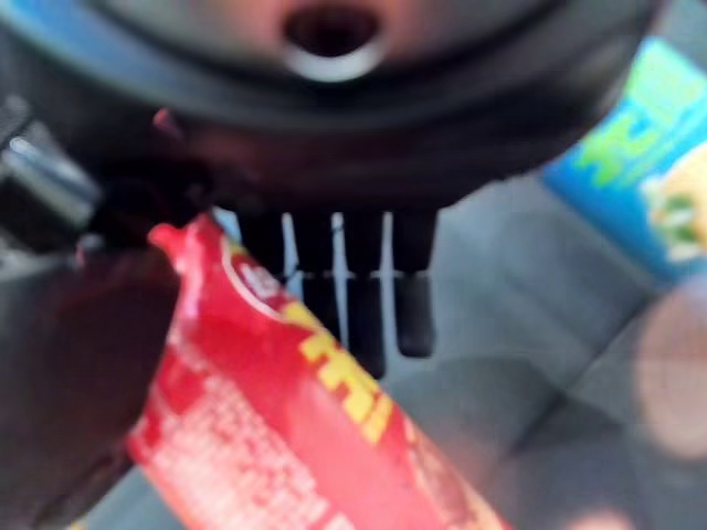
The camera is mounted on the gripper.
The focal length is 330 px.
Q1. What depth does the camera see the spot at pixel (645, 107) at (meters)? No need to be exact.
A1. That's 0.14m.

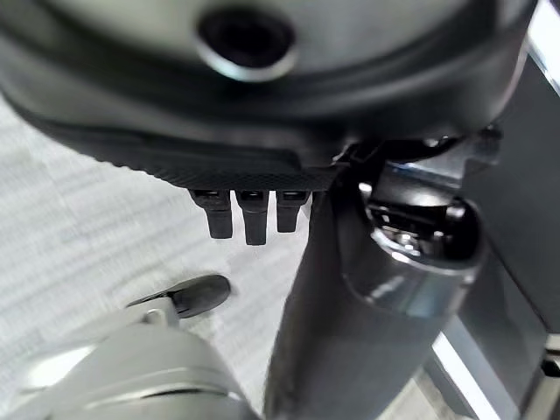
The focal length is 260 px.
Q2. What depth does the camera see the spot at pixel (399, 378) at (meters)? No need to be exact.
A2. That's 0.06m.

